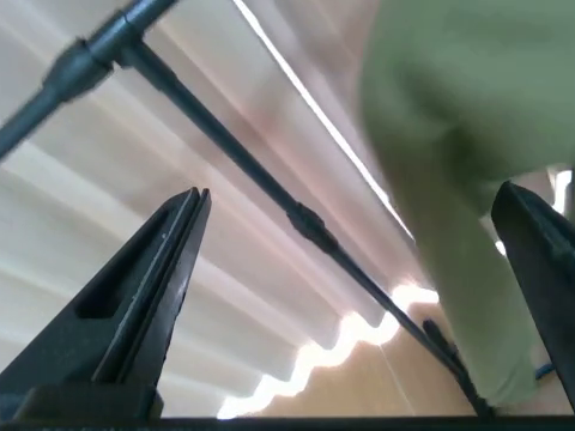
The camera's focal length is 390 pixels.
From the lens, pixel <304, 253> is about 84 cm away.
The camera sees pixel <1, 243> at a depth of 66 cm.
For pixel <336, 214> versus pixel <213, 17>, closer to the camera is pixel <213, 17>.
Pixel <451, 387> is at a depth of 97 cm.
